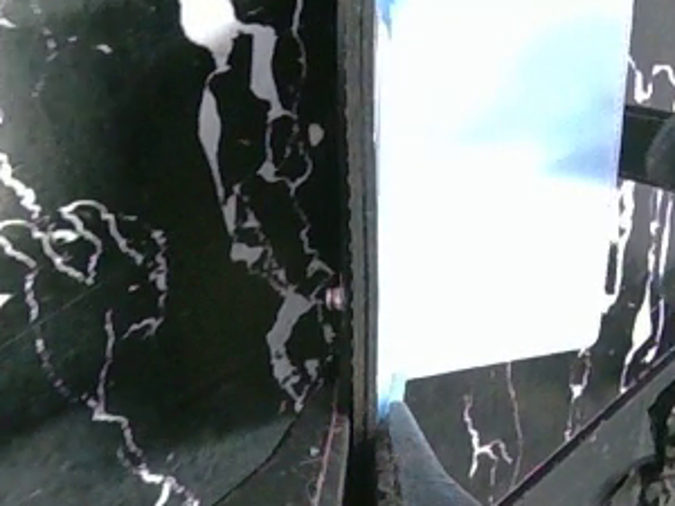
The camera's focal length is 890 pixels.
- closest to cam between pixel (673, 232) and pixel (217, 14)?
- Pixel (217, 14).
- What's the distance from my viewpoint to pixel (172, 232), in cm?
- Approx. 16.5 centimeters.
- Where along the depth axis is pixel (115, 43), counting from the camera, in cm?
- Approx. 14.8 centimeters.
- Which is closer: pixel (93, 217), pixel (354, 408)?
- Pixel (354, 408).
- How far does pixel (57, 324) lie from the point of view of this shot, in cm?
- Approx. 15.3 centimeters.
- Could you work out the distance between pixel (93, 217) and pixel (217, 14), in cm?
- Approx. 4.2 centimeters.
